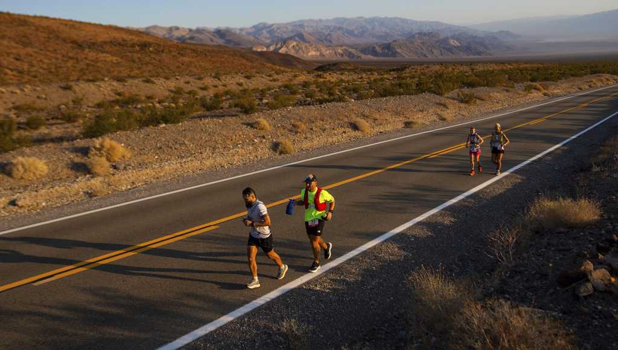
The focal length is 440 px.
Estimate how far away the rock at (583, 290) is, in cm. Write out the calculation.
Endpoints: (575, 289), (593, 289)
True size ~ 24.1 cm
Size in the image = 593 - 575 = 18 px
Depth = focal length * true size / size in the image = 440 * 24.1 / 18 = 589.1 cm
